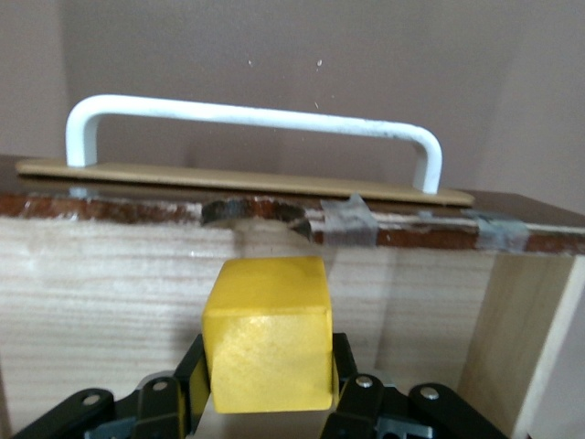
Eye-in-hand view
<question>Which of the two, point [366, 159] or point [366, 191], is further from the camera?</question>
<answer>Point [366, 159] is more distant.</answer>
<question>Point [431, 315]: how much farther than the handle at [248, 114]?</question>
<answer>Something like 7.5 cm.</answer>
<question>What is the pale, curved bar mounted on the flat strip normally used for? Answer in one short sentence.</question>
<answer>It is a handle, used for gripping to pull or lift something.</answer>
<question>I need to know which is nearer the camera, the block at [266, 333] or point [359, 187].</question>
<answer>Should be the block at [266, 333].</answer>
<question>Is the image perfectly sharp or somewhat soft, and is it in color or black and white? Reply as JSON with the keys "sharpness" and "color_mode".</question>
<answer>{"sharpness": "somewhat soft", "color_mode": "color"}</answer>
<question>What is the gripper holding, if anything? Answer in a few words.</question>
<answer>A yellow block</answer>
